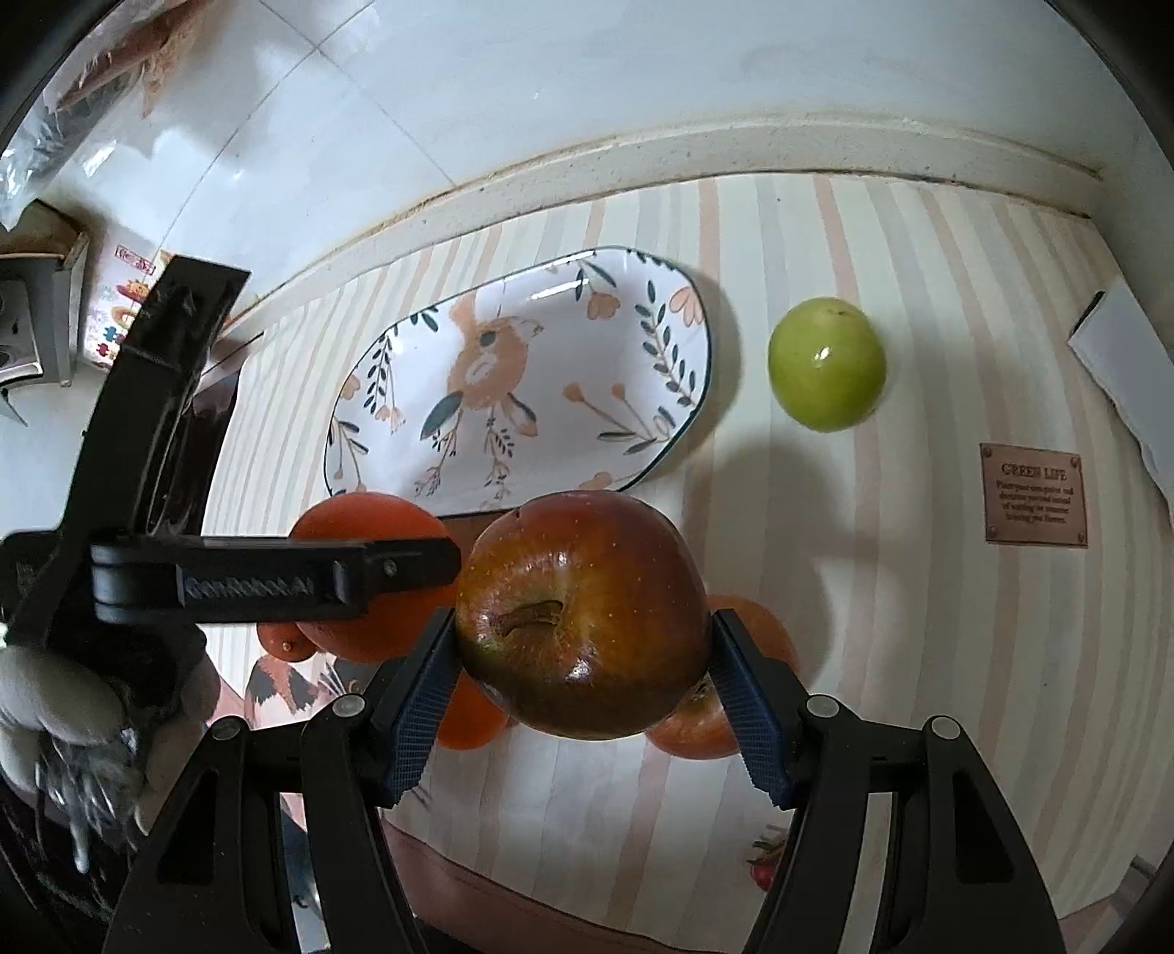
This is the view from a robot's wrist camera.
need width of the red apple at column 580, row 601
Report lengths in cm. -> around 5.6 centimetres
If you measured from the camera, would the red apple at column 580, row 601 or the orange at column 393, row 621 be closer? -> the red apple
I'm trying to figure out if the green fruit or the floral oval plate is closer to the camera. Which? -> the green fruit
